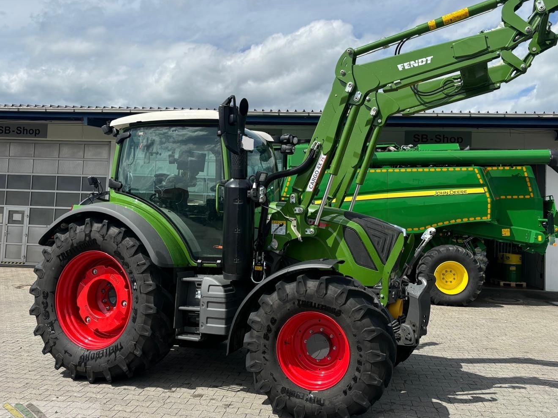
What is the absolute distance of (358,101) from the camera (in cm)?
434

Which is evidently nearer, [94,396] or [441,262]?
[94,396]

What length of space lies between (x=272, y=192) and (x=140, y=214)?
51.2 inches

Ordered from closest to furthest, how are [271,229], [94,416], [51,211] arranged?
[94,416], [271,229], [51,211]

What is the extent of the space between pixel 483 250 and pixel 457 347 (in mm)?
4493

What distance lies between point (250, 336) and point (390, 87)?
248cm

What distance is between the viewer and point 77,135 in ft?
47.8

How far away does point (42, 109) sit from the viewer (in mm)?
13391

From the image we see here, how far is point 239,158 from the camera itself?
4.15 metres

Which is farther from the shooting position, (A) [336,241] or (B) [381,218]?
(B) [381,218]

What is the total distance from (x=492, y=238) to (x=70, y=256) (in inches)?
336

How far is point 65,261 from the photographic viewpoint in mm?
4624

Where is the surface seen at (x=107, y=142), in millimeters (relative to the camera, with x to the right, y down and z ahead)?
(-5139, -2007, 14593)

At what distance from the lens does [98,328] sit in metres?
4.61

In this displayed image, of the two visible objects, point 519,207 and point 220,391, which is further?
point 519,207

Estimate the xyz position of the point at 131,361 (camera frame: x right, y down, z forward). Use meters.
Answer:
(-1.28, 1.34, 4.26)

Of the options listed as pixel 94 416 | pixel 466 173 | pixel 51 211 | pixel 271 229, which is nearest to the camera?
pixel 94 416

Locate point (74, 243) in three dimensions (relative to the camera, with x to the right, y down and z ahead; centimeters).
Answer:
(-190, 32, 453)

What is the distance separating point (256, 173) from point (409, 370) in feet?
8.74

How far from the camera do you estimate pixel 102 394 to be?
13.6 ft

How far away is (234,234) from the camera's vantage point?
13.4ft

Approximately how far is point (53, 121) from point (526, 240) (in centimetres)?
1294

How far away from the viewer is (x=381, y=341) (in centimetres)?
354
